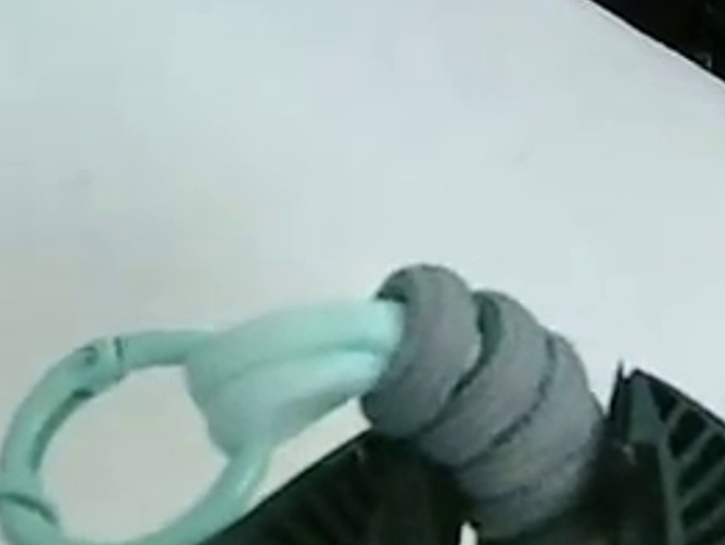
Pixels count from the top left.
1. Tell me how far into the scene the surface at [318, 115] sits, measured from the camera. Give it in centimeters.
40.1
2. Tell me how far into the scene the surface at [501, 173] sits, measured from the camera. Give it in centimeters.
39.2
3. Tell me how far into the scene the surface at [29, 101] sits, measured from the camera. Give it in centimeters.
39.7
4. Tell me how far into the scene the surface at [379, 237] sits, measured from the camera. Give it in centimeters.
37.8
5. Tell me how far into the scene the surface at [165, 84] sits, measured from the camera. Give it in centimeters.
40.3
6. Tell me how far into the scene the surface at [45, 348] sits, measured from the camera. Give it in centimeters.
35.4
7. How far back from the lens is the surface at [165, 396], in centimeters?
34.9
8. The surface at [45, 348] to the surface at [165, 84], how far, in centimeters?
9.5
